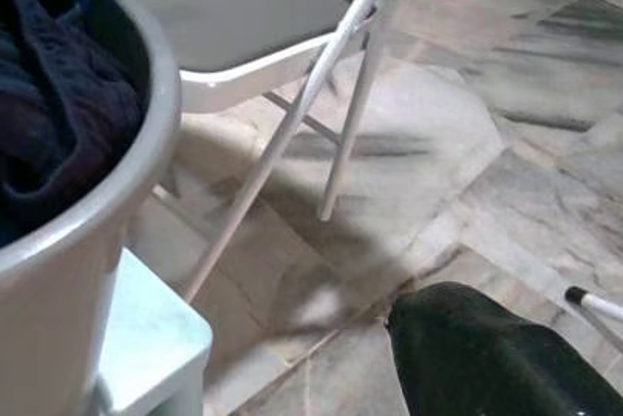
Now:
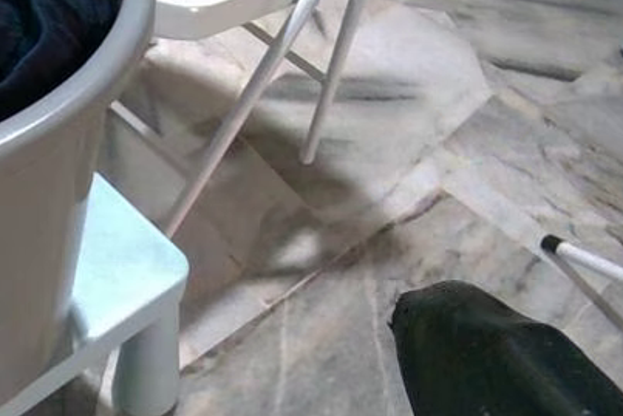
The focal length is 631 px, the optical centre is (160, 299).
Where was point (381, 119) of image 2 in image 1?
[396, 175]
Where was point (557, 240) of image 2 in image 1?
[581, 292]
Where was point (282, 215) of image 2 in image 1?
[301, 273]
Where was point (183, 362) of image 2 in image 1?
out of view
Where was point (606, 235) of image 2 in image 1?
out of view
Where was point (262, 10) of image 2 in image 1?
[278, 81]
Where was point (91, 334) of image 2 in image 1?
[117, 407]
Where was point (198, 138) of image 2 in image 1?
[216, 198]
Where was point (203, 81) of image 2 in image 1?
[219, 142]
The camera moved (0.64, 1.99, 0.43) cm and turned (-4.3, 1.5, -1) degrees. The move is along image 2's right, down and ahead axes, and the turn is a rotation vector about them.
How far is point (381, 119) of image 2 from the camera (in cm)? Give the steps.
Match in image 1: (396, 175)
Lens distortion: small
Without the rotation = (396, 175) rotated by (4.3, -1.5, 1) degrees = (384, 130)
Parallax in y = 130 − 119 = 11 px
Pixels from centre = 130 − 299 = -169 px
Depth = (focal length × move down − pixels from centre × move ahead) ÷ parallax = (631 × 1.99 − (-169) × 0.43) ÷ 11 = (1255.69 − (-72.67)) ÷ 11 = 1328.36 ÷ 11 = 120.8 cm
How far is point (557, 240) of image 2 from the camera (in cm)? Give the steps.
Match in image 1: (581, 292)
Lens distortion: small
Without the rotation = (581, 292) rotated by (4.3, -1.5, 1) degrees = (559, 252)
Parallax in y = 252 − 240 = 12 px
Pixels from centre = 252 − 299 = -47 px
Depth = (focal length × move down − pixels from centre × move ahead) ÷ parallax = (631 × 1.99 − (-47) × 0.43) ÷ 12 = (1255.69 − (-20.21)) ÷ 12 = 1275.9 ÷ 12 = 106.3 cm
